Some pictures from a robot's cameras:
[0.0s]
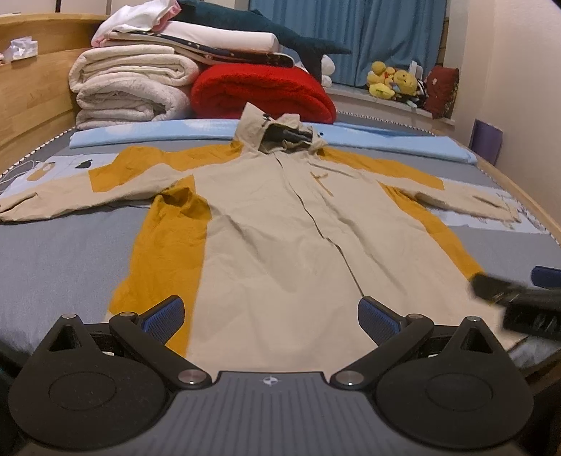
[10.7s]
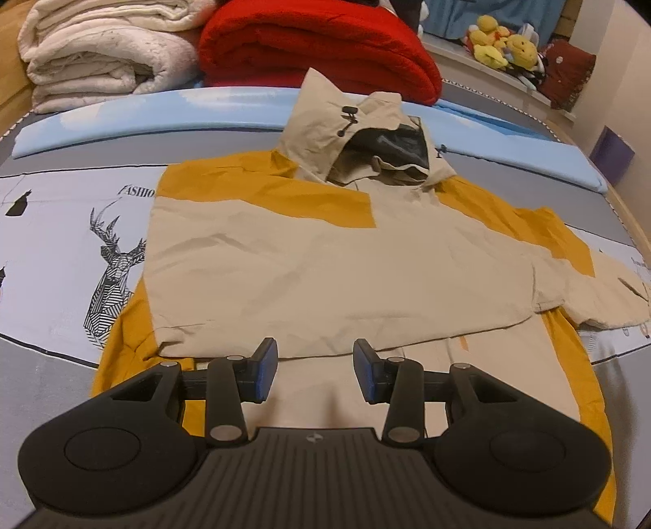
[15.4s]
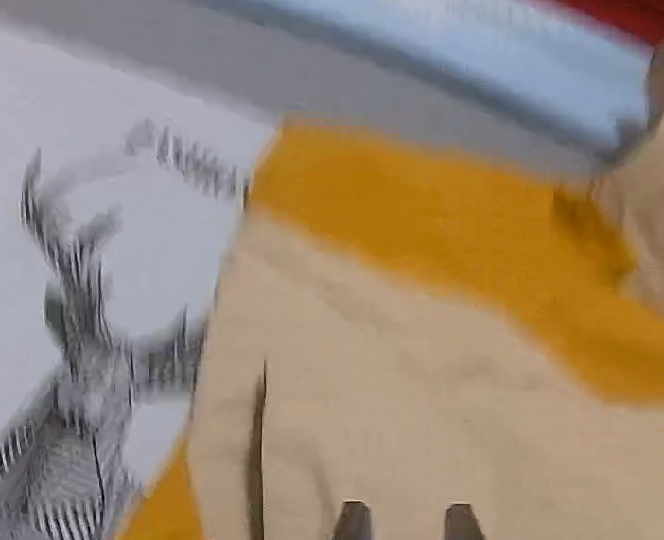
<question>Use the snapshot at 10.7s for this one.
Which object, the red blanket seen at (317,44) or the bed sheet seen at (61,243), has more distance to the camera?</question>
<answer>the red blanket</answer>
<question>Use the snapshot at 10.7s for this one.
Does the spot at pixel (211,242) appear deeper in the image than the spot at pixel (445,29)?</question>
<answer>no</answer>
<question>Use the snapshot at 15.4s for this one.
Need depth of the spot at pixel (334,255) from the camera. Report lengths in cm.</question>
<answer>about 29 centimetres</answer>
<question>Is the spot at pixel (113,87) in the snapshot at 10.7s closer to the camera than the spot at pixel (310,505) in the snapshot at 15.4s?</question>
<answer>no</answer>
